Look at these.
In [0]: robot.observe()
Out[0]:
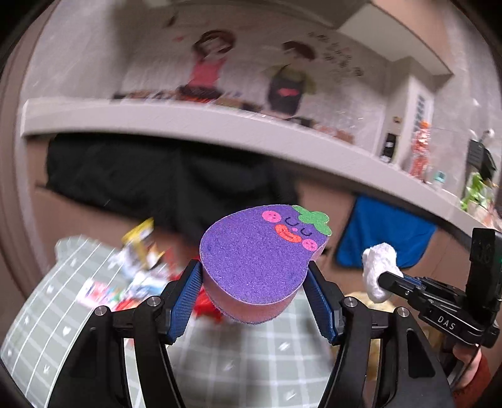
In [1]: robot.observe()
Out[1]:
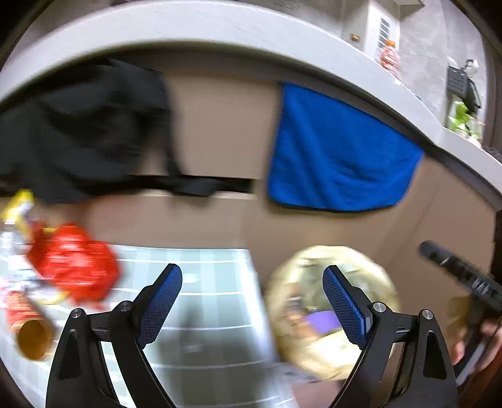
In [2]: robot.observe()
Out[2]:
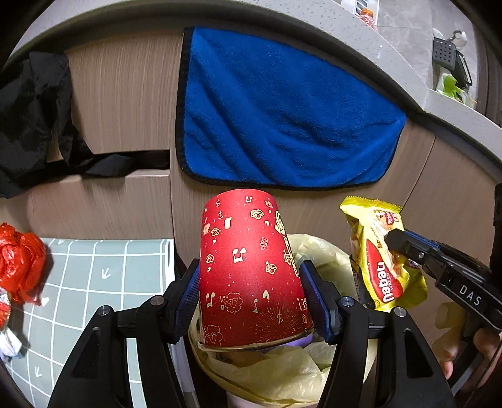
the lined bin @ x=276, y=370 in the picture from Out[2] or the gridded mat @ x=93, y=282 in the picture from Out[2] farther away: The gridded mat
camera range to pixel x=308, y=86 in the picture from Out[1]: 0.194 m
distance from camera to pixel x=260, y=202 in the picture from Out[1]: 0.281 m
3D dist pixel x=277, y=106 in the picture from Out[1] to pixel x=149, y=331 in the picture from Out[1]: 0.239 m
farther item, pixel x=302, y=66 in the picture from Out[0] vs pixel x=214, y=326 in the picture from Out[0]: Pixel x=302, y=66 in the picture from Out[0]
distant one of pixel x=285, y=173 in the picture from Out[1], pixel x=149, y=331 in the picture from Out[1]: Pixel x=285, y=173 in the picture from Out[1]
